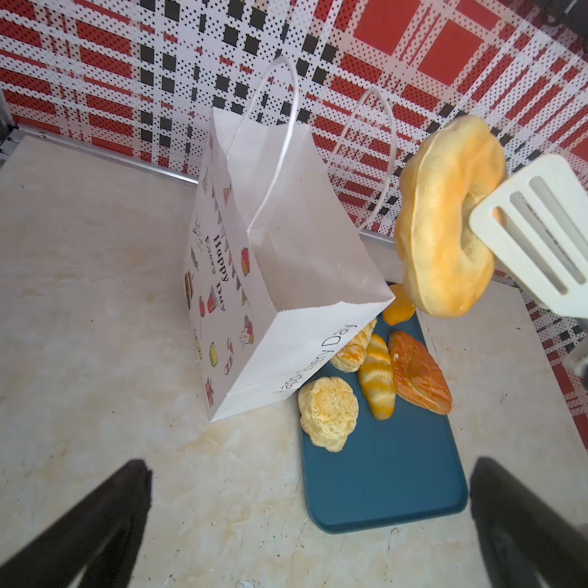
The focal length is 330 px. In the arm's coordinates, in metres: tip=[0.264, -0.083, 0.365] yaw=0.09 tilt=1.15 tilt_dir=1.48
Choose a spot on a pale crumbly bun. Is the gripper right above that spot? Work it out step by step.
Pale crumbly bun: at (327, 403)
Where the gripper would land: (187, 540)
Gap right in the picture ≈ 0.148 m
Gap up in the picture ≈ 0.139 m
Picture right, in the arm's axes = (cos(yaw), sin(yaw)) = (cos(0.09), sin(0.09)) = (0.996, 0.090)
Picture up, in the arm's axes = (-sin(yaw), cos(yaw)) = (-0.090, 0.996)
Move = gap right · picture right + gap up · picture up = 0.148 · (0.996, 0.090) + 0.139 · (-0.090, 0.996) = (0.135, 0.152) m
New position = tip + move = (0.264, -0.083) + (0.135, 0.152) = (0.399, 0.069) m
Length of the move = √(0.135² + 0.152²) = 0.203 m
Lined up (within 0.02 m)? 0.203 ≥ 0.02, so no
